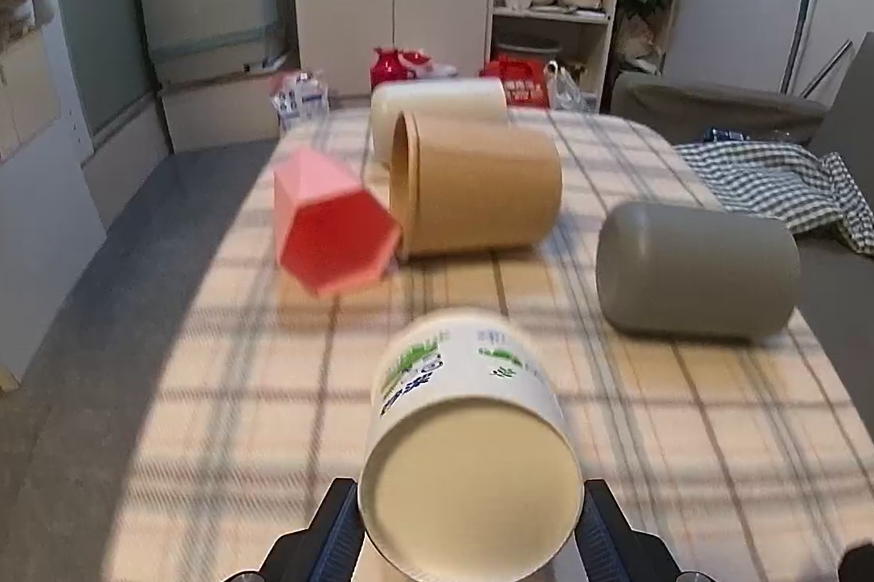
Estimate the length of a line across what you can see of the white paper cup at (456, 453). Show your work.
Real size ≈ 4.5 cm
Edge pixels: (359, 478), (566, 425)
Apparent size = sqrt((566 - 359)^2 + (478 - 425)^2) = 214 px
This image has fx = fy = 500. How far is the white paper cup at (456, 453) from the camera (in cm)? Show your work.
Depth = focal length * real size / apparent size = 500 * 4.5 / 214 = 10.5 cm
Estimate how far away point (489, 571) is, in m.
0.11
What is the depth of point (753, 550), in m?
0.18
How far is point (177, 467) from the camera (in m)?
0.20
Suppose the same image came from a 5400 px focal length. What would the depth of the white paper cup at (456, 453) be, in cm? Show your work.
Depth = focal length * real size / apparent size = 5400 * 4.5 / 214 = 113.6 cm
